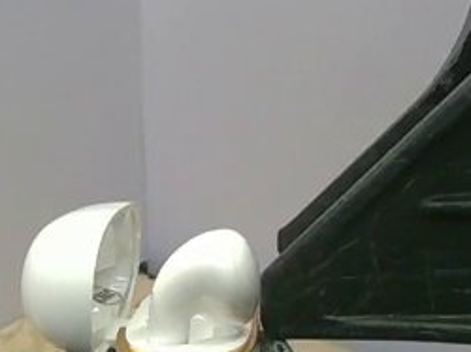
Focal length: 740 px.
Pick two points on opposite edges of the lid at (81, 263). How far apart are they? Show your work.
Real size ≈ 2.4 cm
Edge pixels: (67, 349), (91, 206)
Apparent size = √((91 − 67)² + (349 − 206)²) = 145 px
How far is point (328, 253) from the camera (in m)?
0.132
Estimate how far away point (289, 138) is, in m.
0.808
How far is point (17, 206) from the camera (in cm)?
79.9
